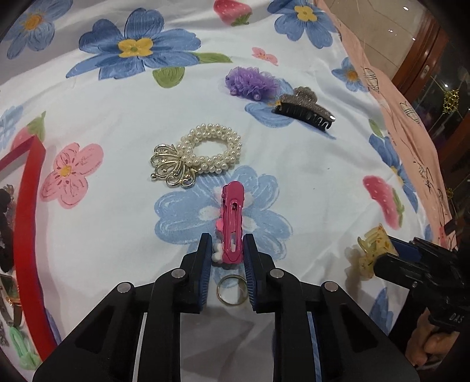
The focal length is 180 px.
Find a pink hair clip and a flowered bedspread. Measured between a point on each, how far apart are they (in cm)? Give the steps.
Pink hair clip: pixel (229, 224), depth ≈ 12.5 cm
Flowered bedspread: pixel (108, 81), depth ≈ 18.9 cm
Gap across the image ≈ 25.9 cm
Depth gap = 18.9 - 12.5 = 6.4 cm
Distance = √(gap across the image² + depth gap²) = √(25.9² + 6.4²) = 26.7 cm
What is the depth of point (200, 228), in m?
0.131
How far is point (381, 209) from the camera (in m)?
0.177
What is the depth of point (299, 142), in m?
0.200
